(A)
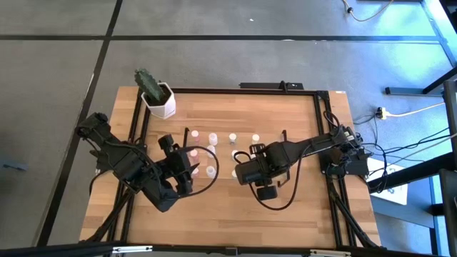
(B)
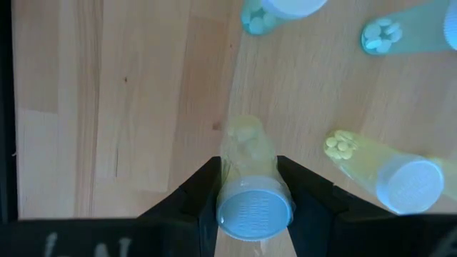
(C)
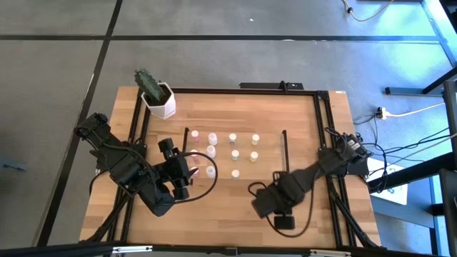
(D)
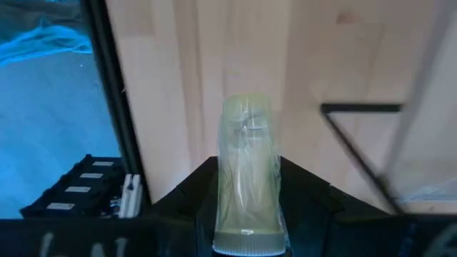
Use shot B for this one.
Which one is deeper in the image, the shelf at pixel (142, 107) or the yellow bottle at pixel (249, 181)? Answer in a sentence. The shelf sits farther back.
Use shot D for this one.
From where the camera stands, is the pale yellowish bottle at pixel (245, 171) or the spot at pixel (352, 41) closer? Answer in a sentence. That's the pale yellowish bottle at pixel (245, 171).
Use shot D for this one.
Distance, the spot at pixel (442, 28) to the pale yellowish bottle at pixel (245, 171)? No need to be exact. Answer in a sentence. The distance is about 26 cm.
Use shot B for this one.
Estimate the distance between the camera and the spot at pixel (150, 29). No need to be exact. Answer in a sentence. Its depth is about 26 cm.
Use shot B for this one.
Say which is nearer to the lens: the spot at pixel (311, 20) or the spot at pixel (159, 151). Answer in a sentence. The closer one is the spot at pixel (311, 20).
